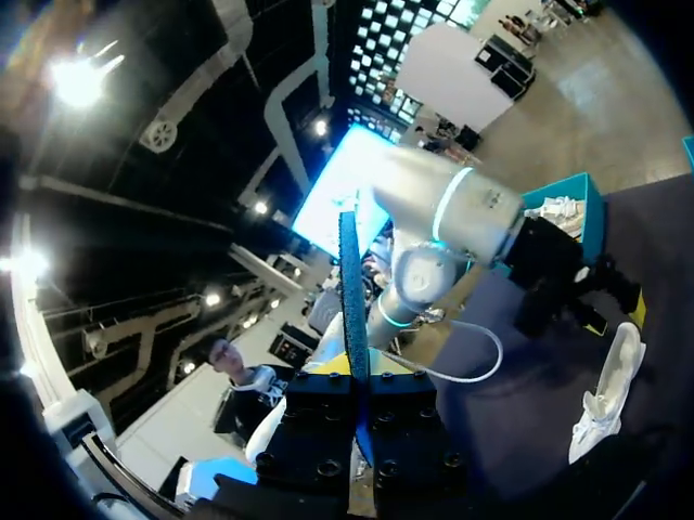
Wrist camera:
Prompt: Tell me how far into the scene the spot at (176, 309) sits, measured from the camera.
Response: Roughly 4261 mm.

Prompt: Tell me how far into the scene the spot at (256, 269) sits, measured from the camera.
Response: Roughly 5965 mm.

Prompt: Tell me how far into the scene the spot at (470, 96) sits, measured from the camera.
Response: Roughly 3869 mm.

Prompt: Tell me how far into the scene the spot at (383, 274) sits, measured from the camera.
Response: Roughly 2986 mm.

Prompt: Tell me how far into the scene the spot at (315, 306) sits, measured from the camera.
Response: Roughly 3273 mm.

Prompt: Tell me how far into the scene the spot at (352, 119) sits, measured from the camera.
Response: Roughly 6005 mm.

